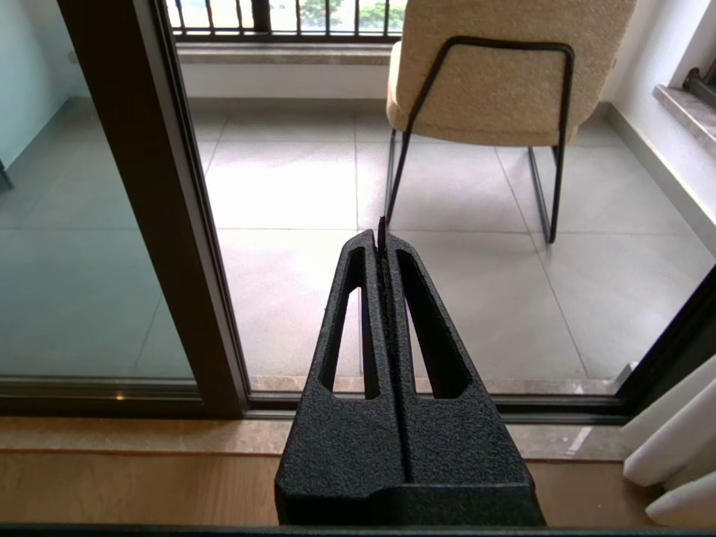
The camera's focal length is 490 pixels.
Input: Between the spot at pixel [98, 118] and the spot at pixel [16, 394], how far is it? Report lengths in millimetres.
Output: Estimated: 797 mm.
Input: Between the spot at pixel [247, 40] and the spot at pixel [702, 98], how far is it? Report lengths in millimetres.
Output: Estimated: 1804 mm.
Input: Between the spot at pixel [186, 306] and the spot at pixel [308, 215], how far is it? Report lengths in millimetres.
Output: Estimated: 940 mm.
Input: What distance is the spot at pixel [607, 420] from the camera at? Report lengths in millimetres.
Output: I'd estimate 1161 mm.
